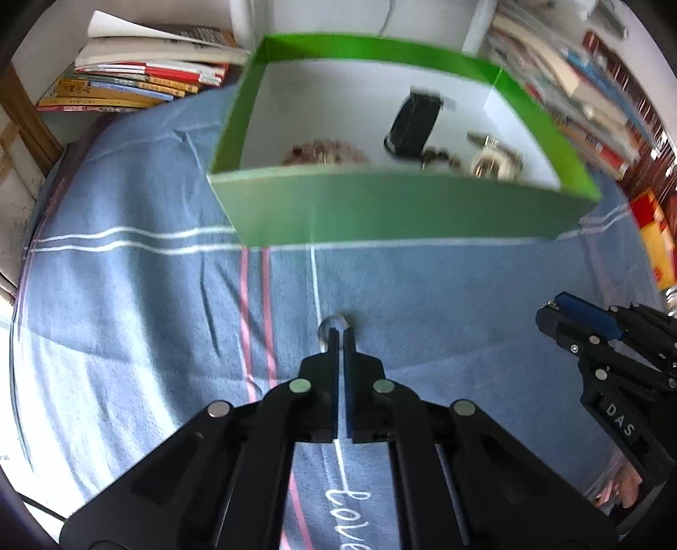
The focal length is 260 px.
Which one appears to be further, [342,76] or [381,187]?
[342,76]

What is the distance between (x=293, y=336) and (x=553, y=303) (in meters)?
0.167

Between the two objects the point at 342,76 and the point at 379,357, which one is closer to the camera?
the point at 379,357

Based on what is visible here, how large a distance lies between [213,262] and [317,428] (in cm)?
13.4

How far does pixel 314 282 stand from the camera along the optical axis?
0.163 metres

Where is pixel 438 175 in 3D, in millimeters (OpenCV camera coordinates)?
(47, -43, 109)

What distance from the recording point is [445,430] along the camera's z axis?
0.061m

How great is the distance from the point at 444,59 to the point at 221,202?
0.279m

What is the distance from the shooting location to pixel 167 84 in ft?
0.666

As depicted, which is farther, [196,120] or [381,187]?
[196,120]

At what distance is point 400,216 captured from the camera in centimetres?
14.6

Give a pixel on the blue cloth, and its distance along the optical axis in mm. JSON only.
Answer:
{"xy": [127, 305], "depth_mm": 142}

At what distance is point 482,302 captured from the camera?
0.541 feet

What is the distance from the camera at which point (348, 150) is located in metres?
0.202

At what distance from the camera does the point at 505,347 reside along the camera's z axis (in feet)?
0.503

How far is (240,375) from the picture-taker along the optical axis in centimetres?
13.9

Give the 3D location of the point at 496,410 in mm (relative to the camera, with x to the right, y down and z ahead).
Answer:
(109, 98, 136)

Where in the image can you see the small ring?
(333, 323)

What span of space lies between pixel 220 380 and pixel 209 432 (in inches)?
3.65
